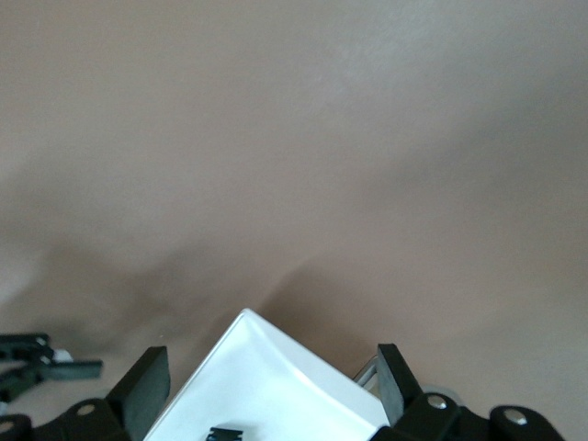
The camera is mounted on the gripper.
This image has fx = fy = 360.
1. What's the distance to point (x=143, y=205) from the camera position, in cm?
38.4 cm
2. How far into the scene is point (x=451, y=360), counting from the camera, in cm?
42.3 cm
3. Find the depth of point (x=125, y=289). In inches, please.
15.8 in
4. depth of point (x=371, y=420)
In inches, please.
13.3 in
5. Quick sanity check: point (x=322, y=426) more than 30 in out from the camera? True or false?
false
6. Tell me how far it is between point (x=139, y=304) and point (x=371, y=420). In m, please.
0.277 m
